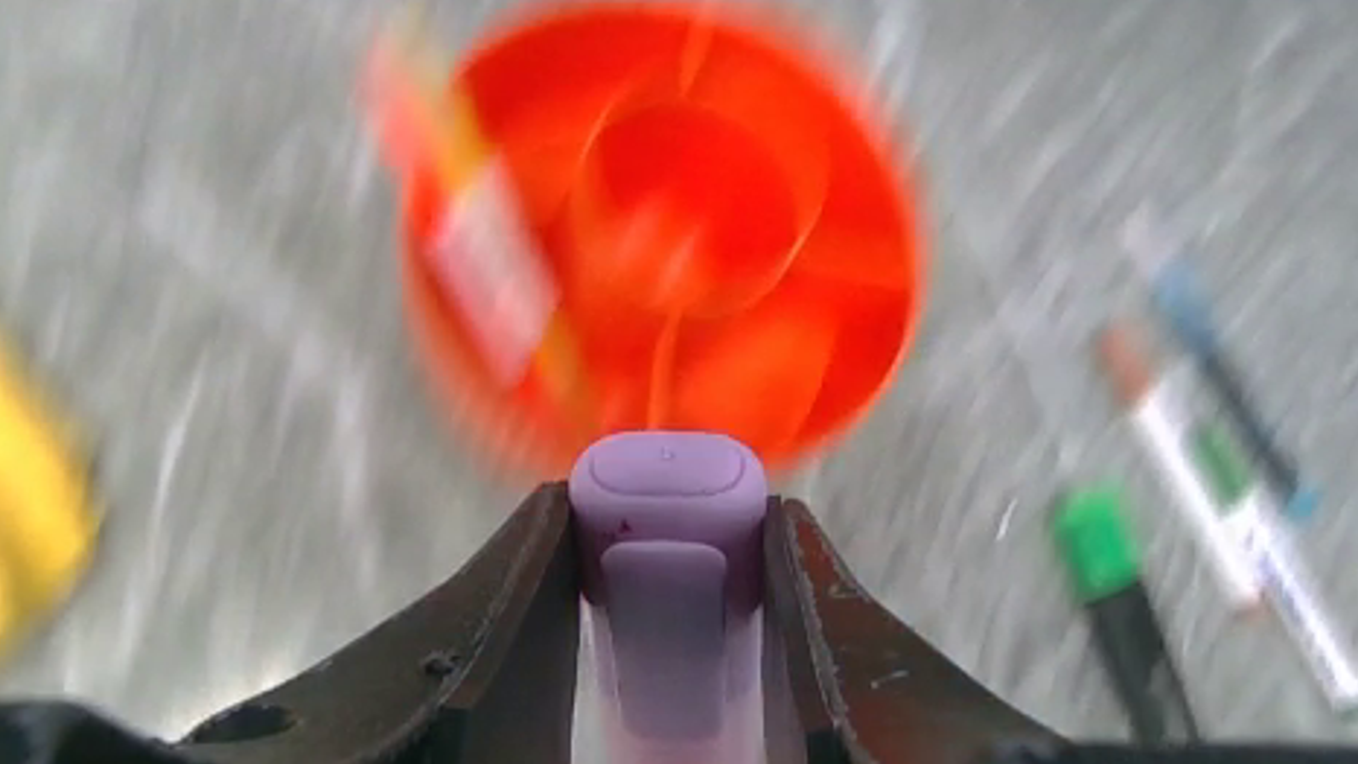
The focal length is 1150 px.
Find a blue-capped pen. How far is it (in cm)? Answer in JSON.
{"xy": [1167, 266], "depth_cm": 48.0}
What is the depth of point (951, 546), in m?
0.42
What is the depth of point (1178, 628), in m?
0.44
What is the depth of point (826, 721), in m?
0.08
